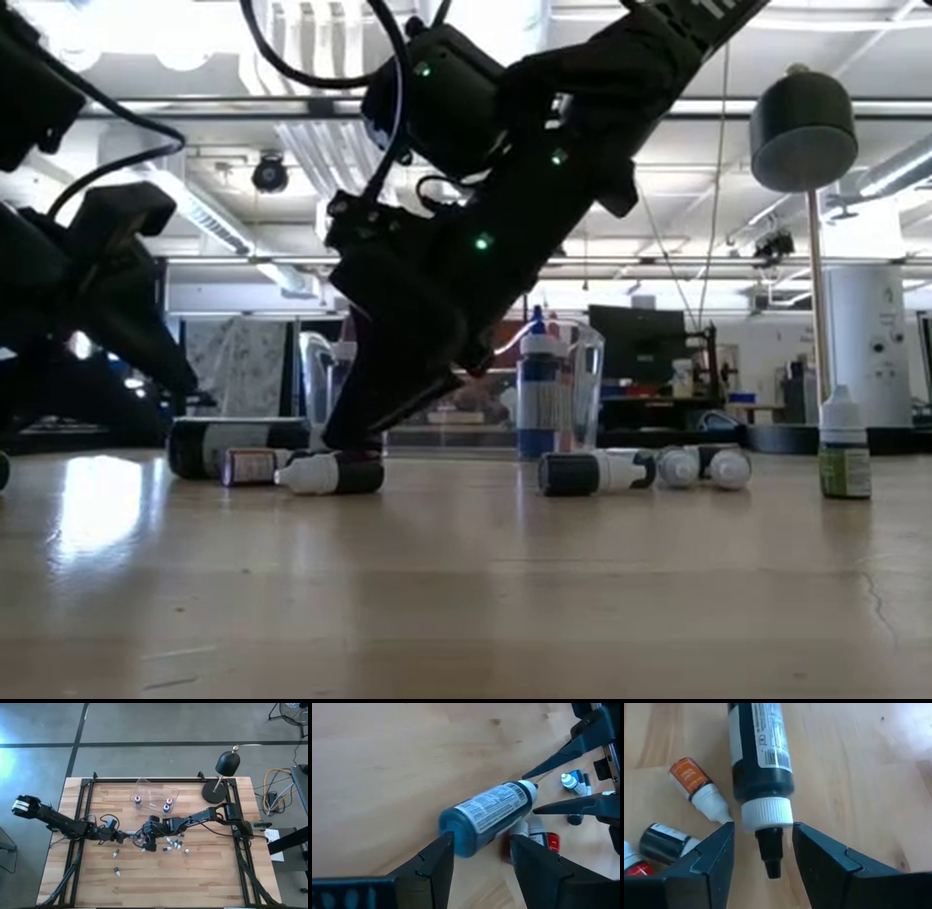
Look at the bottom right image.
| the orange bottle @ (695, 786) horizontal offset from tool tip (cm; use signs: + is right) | -4.0 |
